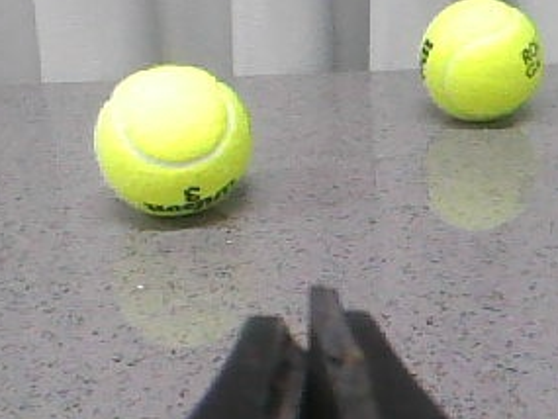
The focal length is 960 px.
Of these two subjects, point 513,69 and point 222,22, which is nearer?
point 513,69

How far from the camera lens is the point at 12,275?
40.3 cm

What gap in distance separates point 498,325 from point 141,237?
16.9cm

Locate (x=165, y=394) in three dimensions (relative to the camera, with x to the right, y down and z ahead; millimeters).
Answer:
(-36, 59, 311)

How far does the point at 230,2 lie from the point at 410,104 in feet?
0.517

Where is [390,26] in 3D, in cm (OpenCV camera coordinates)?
(7.7, -12.6, 65.6)

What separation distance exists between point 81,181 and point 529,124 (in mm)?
250

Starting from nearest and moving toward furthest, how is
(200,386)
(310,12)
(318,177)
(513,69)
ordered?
1. (200,386)
2. (318,177)
3. (513,69)
4. (310,12)

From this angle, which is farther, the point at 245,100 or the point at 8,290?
the point at 245,100

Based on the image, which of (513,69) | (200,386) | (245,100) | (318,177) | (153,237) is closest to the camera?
(200,386)

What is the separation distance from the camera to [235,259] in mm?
401

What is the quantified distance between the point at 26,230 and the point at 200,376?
0.531 ft

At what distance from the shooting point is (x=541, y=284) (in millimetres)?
361

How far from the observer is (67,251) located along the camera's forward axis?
422 mm

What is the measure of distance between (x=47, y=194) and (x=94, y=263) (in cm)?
9.3

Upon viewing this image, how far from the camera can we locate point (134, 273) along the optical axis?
396 mm

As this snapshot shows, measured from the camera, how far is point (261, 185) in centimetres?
47.7

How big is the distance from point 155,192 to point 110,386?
0.120 meters

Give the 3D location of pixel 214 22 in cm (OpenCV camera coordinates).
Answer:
(-4.6, -13.3, 67.7)

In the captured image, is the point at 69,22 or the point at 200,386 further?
the point at 69,22

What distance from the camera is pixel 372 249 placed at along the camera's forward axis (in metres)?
0.400

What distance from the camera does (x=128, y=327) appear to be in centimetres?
35.4

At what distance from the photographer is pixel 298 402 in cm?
10.7
